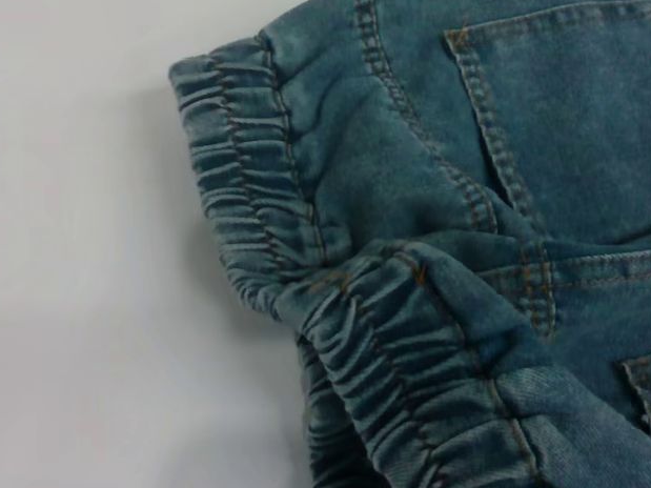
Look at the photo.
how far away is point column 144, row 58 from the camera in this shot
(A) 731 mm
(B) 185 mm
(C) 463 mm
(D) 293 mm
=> D
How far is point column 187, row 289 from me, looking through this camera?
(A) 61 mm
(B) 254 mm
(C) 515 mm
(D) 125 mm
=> B
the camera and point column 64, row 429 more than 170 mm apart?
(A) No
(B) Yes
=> B
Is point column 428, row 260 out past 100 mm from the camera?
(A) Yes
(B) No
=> A
